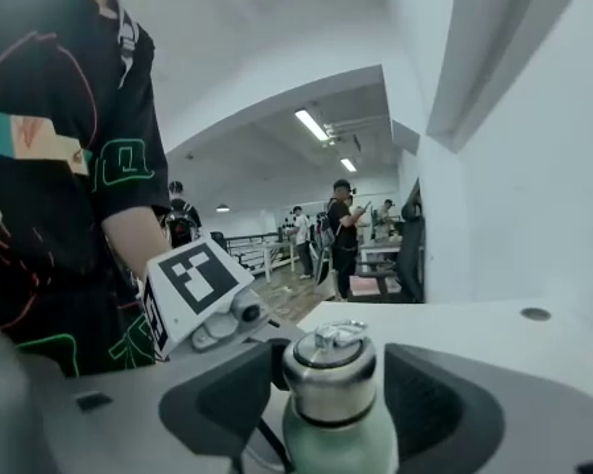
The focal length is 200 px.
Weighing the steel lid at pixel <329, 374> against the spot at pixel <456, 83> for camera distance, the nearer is the steel lid at pixel <329, 374>.
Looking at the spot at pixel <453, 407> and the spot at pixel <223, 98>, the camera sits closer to the spot at pixel <453, 407>.
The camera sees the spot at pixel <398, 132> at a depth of 45 inches.
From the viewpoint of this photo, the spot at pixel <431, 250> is 39 inches away.
